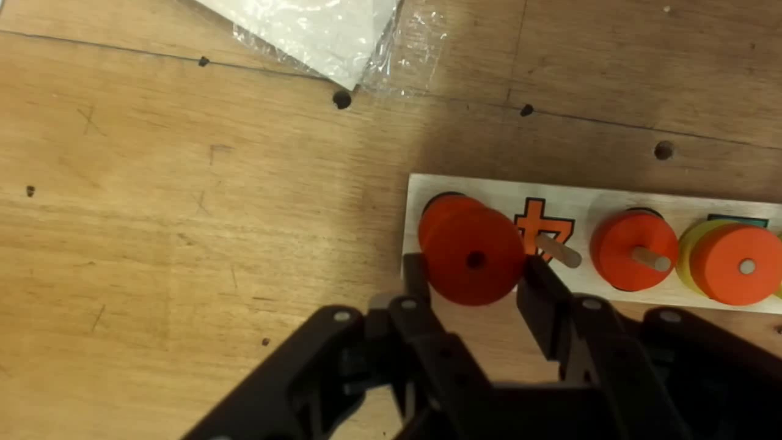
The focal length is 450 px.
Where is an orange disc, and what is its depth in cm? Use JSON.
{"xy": [727, 257], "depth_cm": 19.6}
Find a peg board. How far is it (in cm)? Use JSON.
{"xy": [575, 198], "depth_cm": 22.3}
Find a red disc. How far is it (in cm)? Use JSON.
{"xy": [455, 257], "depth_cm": 16.6}
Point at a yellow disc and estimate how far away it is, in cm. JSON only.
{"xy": [686, 249], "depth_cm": 21.4}
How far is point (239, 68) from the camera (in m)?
0.218
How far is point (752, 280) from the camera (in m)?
0.197
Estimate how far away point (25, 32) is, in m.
0.218
